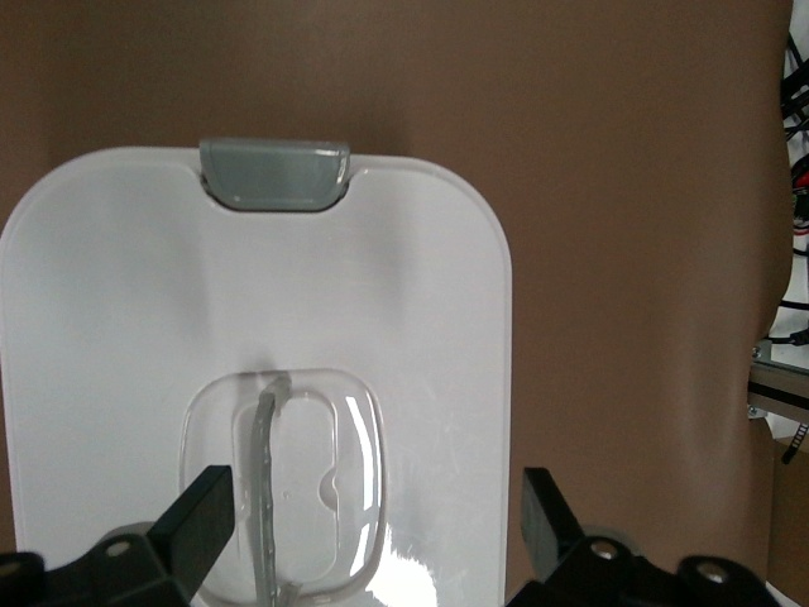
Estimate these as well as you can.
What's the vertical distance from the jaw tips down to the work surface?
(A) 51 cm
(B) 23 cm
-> B
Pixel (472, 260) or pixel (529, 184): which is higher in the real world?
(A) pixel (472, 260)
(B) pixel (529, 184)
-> A
